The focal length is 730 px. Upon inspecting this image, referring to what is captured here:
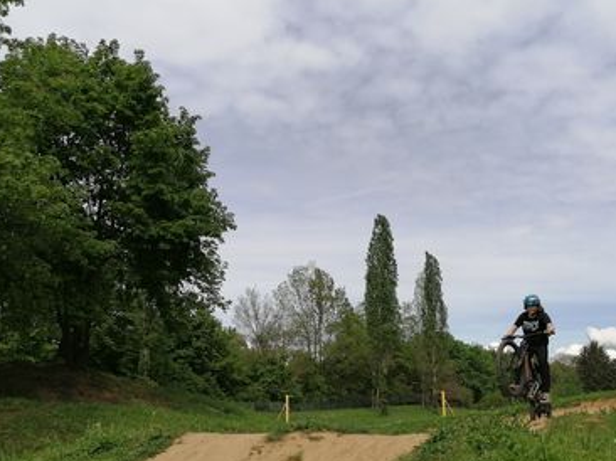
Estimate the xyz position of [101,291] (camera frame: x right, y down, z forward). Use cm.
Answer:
(-661, 201, 2375)

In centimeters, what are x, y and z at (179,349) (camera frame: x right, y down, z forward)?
(-934, 869, 5314)

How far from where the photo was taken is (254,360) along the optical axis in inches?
2568

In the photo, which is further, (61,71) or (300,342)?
(300,342)

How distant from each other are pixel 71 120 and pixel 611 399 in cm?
1736

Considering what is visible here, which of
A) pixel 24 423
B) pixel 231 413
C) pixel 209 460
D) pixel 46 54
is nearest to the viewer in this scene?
pixel 209 460

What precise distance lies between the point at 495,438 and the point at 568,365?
238ft

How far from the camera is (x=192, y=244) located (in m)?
24.5

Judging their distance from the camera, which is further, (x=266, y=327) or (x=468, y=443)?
(x=266, y=327)

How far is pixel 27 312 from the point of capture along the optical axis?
20.5m

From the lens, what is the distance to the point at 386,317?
200 feet

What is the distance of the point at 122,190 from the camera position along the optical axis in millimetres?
24411

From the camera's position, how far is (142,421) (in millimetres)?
19219

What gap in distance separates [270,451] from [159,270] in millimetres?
14734

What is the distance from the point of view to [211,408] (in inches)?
1001

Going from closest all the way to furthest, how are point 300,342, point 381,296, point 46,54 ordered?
point 46,54 → point 381,296 → point 300,342

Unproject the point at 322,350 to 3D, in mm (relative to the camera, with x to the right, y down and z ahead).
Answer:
(1447, 12038, 71925)

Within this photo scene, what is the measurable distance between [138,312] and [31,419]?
1174cm

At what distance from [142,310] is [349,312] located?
4752 centimetres

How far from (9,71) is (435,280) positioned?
49951 millimetres

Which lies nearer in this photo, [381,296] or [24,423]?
[24,423]

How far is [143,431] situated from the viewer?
493 inches

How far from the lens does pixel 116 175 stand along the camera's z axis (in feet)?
81.3
